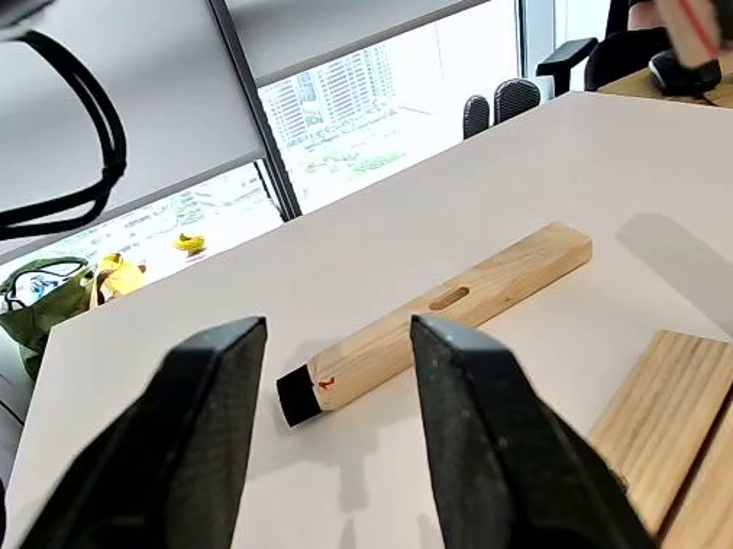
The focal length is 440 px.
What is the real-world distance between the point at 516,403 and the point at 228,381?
0.149 ft

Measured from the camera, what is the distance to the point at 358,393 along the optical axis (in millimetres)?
270

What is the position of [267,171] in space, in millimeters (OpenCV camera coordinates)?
(-321, -330, 1418)

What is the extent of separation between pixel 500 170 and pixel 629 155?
0.113 m

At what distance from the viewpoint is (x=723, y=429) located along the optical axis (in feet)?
0.597

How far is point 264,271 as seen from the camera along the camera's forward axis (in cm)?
43.7

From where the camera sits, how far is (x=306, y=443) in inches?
9.95

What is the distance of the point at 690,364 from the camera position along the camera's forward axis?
0.214 meters

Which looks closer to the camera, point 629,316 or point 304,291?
point 629,316

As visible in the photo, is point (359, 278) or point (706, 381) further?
point (359, 278)

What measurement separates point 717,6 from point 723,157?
1.156 feet

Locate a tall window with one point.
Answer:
[483, 71]

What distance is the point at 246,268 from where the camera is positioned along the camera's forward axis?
453mm

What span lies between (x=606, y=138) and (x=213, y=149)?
1.120m

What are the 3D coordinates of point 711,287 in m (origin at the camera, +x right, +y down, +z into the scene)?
(0.206, 0.008, 0.278)

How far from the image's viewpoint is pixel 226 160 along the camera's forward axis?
4.407 ft

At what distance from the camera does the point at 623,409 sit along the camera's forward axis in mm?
205
